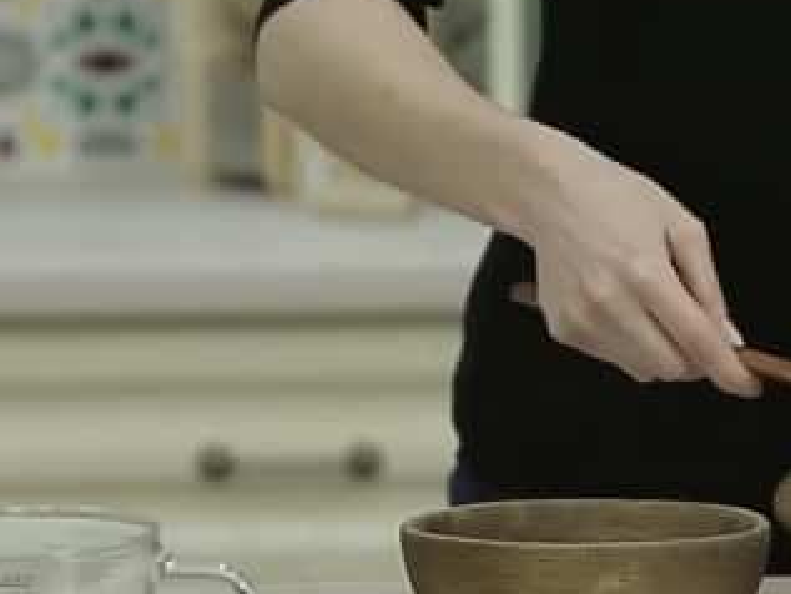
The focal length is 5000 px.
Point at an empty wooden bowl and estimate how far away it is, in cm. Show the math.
Position in the image: (585, 582)
Endpoints: (410, 582), (759, 577)
Span in pixels = sqrt((759 - 410)^2 + (582 - 577)^2) = 349 px
Physical span: about 16.5 cm
Distance from the camera = focal length * physical span / span in pixels = 5000 * 16.5 / 349 = 236.4 cm
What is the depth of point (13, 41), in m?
4.226
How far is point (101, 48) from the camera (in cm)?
423.7
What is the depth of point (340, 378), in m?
3.645
